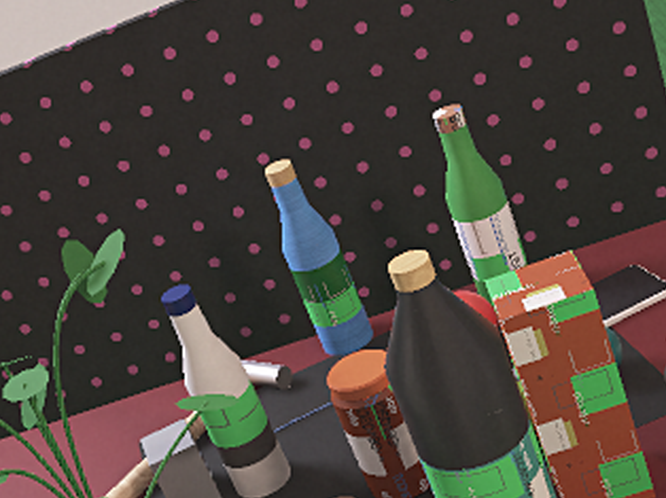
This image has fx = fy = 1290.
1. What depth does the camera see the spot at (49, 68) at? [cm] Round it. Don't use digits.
one hundred fifty-eight centimetres
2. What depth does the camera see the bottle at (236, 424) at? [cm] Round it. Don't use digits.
one hundred twenty-four centimetres
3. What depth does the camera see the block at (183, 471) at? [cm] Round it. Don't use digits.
one hundred twenty-eight centimetres
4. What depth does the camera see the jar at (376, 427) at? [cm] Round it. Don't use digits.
one hundred sixteen centimetres
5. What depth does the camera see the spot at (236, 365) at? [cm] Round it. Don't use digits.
one hundred twenty-four centimetres
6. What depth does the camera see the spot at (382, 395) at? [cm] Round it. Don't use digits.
one hundred fifteen centimetres
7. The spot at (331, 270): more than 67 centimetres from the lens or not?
yep
